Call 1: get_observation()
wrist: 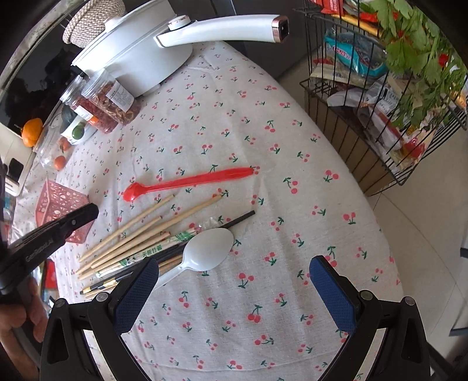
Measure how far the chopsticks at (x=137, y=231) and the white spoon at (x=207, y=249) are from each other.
4 inches

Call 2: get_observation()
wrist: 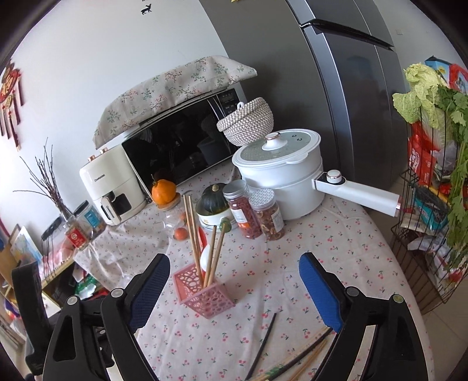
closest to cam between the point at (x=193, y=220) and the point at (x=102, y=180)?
the point at (x=193, y=220)

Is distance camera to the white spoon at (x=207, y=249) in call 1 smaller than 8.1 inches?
yes

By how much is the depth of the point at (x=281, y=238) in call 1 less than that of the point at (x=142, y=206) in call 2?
20 inches

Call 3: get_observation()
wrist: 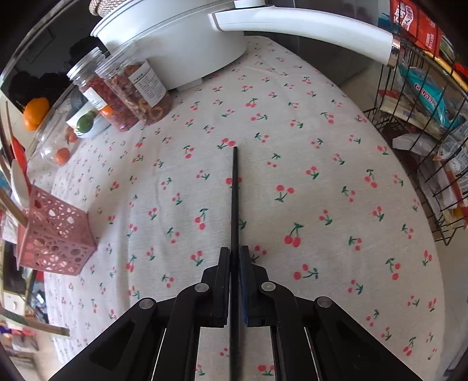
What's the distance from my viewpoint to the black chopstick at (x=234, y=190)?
6 inches

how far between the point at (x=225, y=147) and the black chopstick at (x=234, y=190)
2 inches

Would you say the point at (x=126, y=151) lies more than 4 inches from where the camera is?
yes

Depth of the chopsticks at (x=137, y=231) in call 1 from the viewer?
8 inches

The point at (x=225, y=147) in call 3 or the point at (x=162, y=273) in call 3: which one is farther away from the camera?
the point at (x=225, y=147) in call 3

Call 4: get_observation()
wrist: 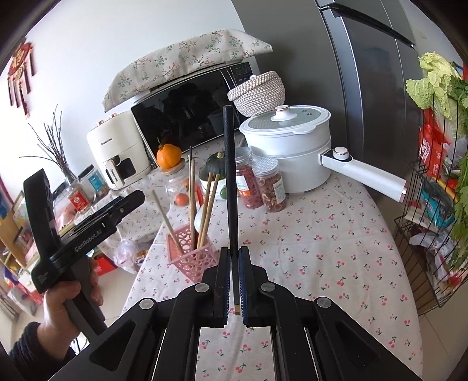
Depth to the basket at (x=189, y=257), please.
11 inches

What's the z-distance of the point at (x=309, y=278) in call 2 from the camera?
4 inches

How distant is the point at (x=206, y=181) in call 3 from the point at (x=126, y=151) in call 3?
6 inches

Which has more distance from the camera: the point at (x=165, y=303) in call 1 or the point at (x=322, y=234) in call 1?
the point at (x=165, y=303) in call 1

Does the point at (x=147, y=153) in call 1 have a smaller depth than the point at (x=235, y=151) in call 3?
no

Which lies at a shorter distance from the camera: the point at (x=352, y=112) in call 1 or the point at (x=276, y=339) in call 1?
the point at (x=276, y=339) in call 1

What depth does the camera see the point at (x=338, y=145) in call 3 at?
5 inches

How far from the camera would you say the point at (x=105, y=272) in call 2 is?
25 inches

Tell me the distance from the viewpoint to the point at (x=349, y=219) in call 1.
6 inches

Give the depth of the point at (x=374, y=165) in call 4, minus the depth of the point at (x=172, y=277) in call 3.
15 inches

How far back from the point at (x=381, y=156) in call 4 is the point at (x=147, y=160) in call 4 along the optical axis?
7 inches

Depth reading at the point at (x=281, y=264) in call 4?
12 inches

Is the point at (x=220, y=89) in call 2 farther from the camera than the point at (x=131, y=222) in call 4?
no

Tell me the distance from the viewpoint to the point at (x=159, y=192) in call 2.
19 inches

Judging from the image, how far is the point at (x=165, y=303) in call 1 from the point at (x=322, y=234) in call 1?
7 inches

